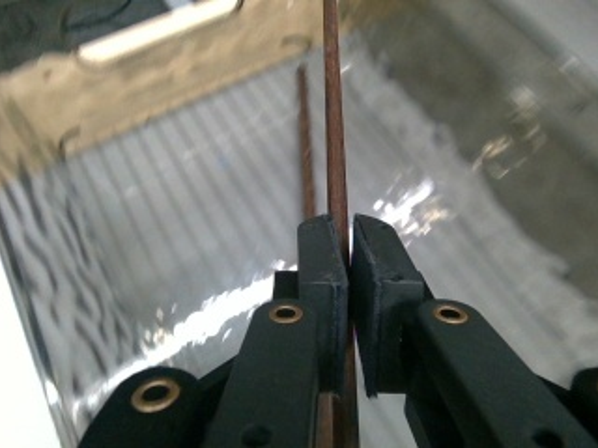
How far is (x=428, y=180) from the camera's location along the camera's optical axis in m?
0.195

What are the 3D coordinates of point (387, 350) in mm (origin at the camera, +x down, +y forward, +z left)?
(24, 78, -17)

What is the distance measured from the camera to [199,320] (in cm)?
17.2

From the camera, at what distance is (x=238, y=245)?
18.5 centimetres

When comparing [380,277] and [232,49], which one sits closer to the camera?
[380,277]

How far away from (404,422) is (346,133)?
13.5 centimetres

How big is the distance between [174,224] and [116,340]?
5.9 cm

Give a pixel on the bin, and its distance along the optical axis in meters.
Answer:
(144, 131), 0.211 meters

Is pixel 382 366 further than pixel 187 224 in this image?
No

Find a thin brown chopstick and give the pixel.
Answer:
[331,103]

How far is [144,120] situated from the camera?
0.699ft

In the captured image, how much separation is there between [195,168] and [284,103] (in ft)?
0.194

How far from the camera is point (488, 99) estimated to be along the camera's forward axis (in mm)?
209

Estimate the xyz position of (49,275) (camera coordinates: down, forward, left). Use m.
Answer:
(0.015, 0.121, 0.074)

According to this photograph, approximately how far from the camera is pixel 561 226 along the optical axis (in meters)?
0.188

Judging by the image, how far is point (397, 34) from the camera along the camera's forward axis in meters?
0.237

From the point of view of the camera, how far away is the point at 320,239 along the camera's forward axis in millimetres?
93

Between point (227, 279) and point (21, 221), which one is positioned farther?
point (227, 279)

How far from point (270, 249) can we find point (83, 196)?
0.312 ft
